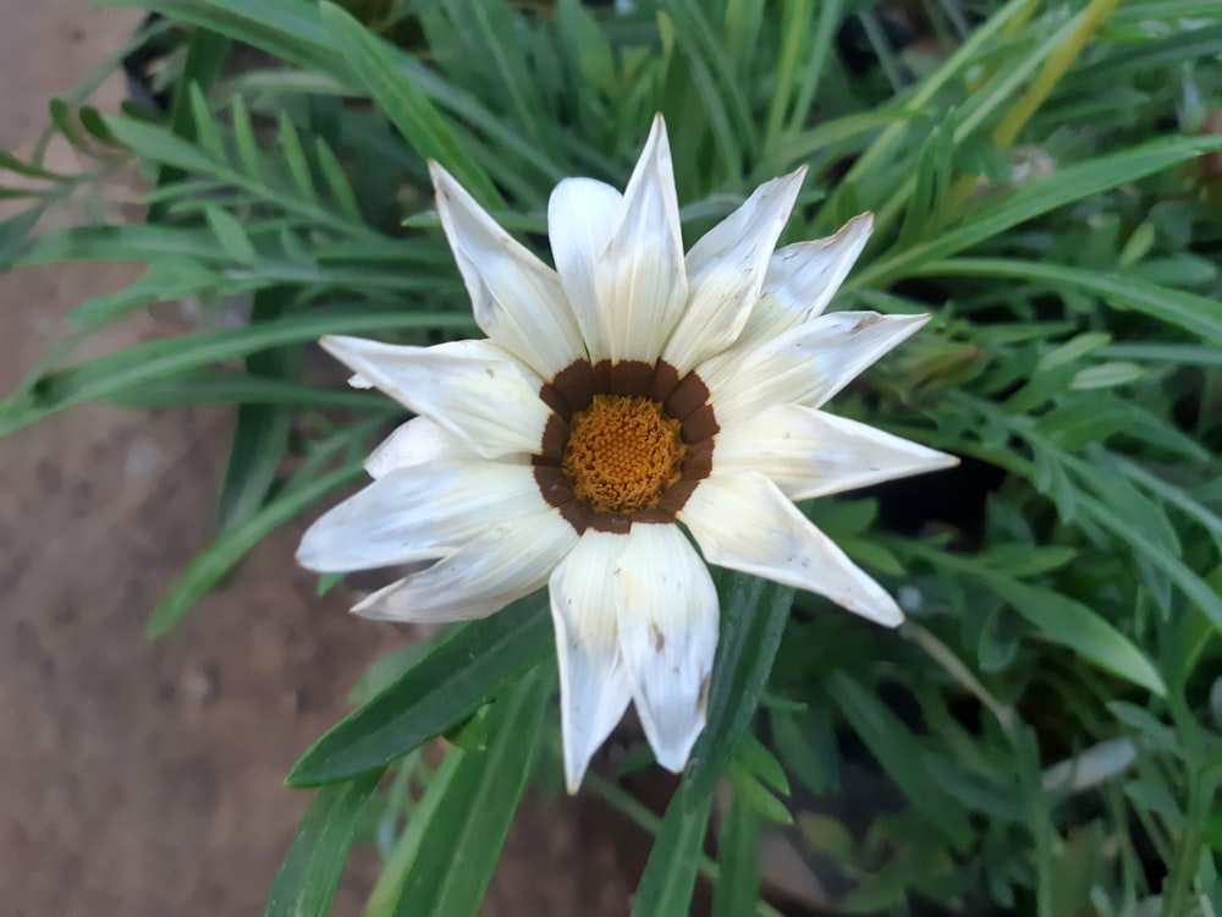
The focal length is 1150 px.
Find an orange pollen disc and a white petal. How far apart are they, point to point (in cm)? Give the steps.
Orange pollen disc: at (622, 454), depth ≈ 15.3 cm
White petal: at (589, 651), depth ≈ 12.8 cm
Offset across the image ≈ 2.2 cm
Depth offset = 15.3 - 12.8 = 2.5 cm
Straight-line distance = √(offset across the image² + depth offset²) = √(2.2² + 2.5²) = 3.3 cm
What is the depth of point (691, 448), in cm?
15.3
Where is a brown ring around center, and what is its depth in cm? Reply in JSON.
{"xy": [625, 386], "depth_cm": 15.5}
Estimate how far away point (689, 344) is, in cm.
14.6
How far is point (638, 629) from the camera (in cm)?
12.9
